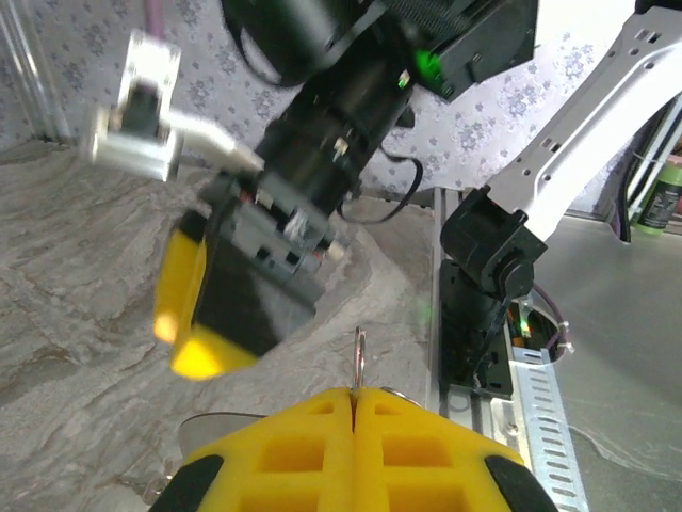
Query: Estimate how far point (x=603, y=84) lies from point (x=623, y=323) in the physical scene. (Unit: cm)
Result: Somewhere around 29.9 cm.
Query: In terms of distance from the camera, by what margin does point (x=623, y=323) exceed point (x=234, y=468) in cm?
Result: Just about 43.4 cm.
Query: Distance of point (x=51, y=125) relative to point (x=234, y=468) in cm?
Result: It comes to 94.5 cm.
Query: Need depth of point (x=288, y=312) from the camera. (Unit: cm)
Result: It's 19.3 cm away.
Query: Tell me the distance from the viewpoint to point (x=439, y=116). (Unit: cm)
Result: Estimated at 66.0 cm.
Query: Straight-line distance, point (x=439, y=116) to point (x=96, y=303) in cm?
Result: About 54.1 cm.
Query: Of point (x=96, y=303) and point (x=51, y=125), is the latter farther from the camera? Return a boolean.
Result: true
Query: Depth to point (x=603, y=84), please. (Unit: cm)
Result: 33.4 cm or so.
